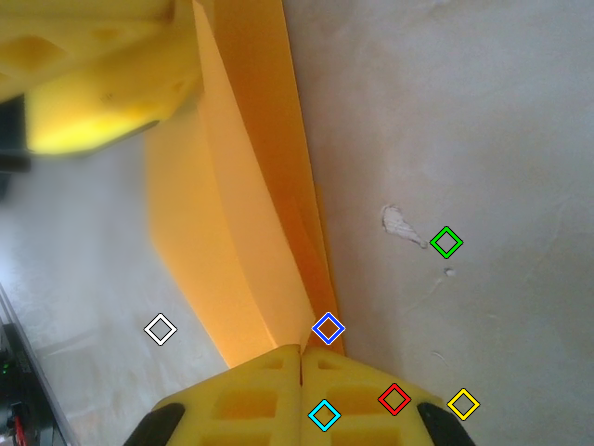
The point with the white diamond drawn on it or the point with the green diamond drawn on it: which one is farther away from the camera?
The point with the white diamond drawn on it.

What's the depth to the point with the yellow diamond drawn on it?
~0.071 m.

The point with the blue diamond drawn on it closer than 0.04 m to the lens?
Nope.

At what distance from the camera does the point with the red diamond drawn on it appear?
~0.064 m.

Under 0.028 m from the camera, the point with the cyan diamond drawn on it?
Nope.

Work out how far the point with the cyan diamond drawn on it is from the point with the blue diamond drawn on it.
~0.032 m.

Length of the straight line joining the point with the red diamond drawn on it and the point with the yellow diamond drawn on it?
~0.017 m.

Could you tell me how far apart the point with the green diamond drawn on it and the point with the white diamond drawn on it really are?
~0.132 m.

